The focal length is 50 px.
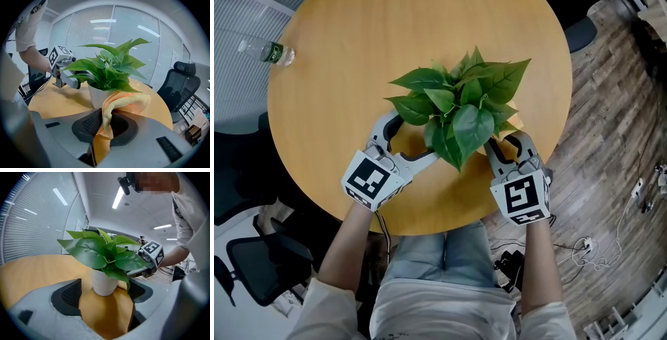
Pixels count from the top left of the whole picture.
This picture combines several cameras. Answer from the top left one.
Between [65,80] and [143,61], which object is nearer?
[65,80]

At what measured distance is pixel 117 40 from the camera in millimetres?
742

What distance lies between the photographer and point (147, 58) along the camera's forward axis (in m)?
0.76

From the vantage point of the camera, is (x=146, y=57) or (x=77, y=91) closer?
(x=77, y=91)

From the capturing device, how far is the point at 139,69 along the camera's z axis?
89.1 cm

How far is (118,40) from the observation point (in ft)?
2.43

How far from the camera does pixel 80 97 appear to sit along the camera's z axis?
212 mm

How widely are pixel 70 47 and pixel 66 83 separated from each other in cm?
141.0

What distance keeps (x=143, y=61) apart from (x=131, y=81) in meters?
0.70

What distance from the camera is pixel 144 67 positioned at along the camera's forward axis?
844 millimetres

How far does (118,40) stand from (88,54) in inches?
26.15

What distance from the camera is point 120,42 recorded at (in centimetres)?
75.1

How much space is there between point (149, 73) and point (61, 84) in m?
1.38

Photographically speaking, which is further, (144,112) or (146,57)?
(146,57)

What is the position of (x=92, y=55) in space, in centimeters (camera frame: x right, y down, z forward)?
(-25.9, -59.3, 92.6)

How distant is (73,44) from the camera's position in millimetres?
871

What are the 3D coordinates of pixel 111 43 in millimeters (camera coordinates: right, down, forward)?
(117, -762, 786)
